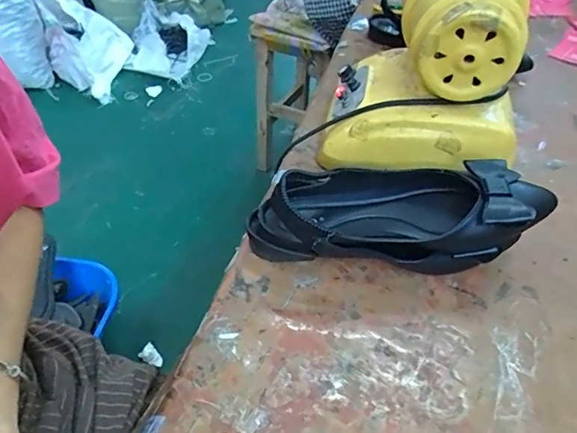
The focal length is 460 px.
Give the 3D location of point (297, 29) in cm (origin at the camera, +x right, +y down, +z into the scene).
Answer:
(2.5, -49.8, 123.6)

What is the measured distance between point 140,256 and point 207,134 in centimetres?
67.3

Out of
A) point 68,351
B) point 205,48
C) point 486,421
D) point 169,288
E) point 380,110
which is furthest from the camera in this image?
point 205,48

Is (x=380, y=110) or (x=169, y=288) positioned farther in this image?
(x=169, y=288)

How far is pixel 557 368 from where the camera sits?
378mm

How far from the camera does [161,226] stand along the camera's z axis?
4.801ft

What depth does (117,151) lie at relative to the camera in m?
1.842

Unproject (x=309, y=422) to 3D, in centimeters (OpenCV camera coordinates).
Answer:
(1.5, 15.5, 34.8)

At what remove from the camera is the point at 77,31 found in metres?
1.893

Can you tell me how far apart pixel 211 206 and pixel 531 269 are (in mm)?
1194

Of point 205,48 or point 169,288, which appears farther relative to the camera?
point 205,48

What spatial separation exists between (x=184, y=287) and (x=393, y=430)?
3.290ft

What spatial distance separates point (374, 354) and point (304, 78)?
138.5 cm

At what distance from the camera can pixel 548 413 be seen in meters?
0.346

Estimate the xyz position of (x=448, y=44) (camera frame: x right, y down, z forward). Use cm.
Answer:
(15.0, -16.2, 43.8)

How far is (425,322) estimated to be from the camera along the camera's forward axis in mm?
406

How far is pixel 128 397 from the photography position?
0.427m

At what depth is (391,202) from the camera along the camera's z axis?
447 millimetres

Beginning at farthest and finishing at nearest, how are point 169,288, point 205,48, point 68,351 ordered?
1. point 205,48
2. point 169,288
3. point 68,351

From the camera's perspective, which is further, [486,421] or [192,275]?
[192,275]

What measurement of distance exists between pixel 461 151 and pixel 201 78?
1.853 metres

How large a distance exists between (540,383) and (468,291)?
0.094m

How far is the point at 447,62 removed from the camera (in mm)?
448
